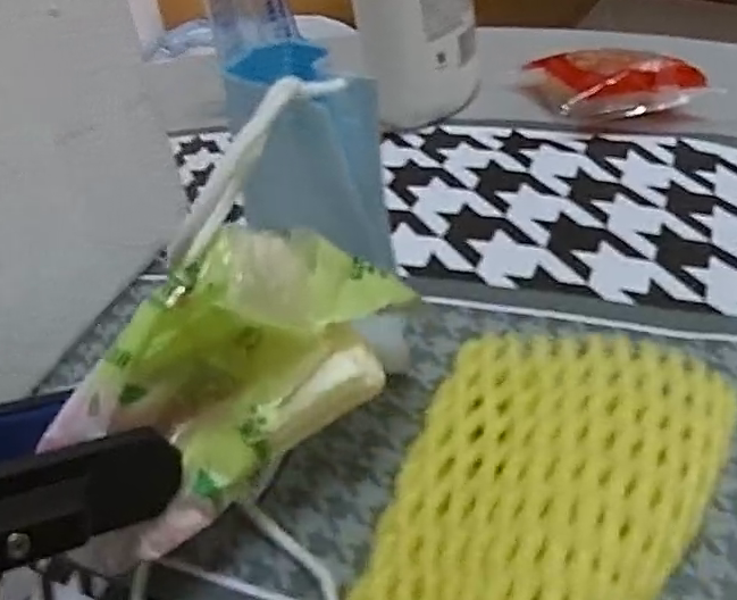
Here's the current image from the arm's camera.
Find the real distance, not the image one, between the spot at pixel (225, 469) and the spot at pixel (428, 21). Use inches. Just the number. 9.0
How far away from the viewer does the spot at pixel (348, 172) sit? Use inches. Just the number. 6.8
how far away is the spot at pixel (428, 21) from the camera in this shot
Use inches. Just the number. 11.6
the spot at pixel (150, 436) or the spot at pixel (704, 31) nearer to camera spot at pixel (150, 436)
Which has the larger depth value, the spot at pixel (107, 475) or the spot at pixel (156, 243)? spot at pixel (156, 243)
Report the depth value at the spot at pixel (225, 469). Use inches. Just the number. 5.4
